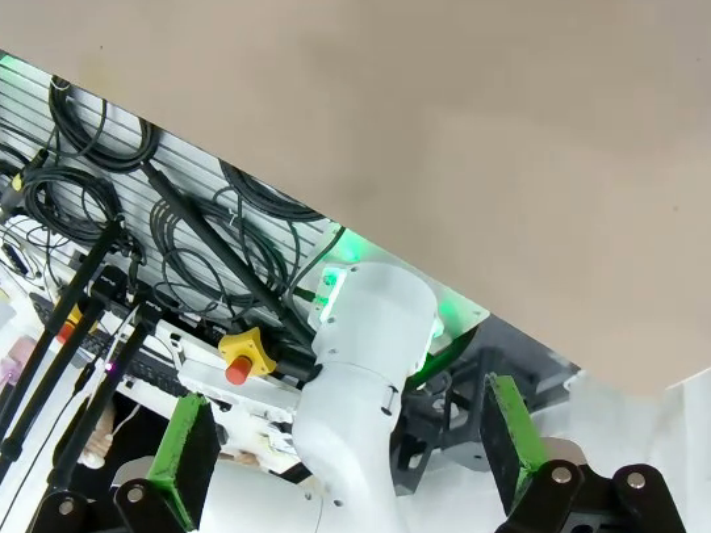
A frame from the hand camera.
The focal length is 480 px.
the spot at pixel (325,34) distance from viewpoint	10 in.
depth to the spot at pixel (682,76)	8 in.
the spot at pixel (636,378) range from camera	16 in.
depth reading for the spot at pixel (221,275)	29 in.
further back: the spot at pixel (380,339) or the spot at pixel (582,394)	The spot at pixel (582,394).
lens-to-spot at pixel (589,408) distance	65 in.
line length the spot at pixel (582,394) to the spot at pixel (682,76)	70 in.
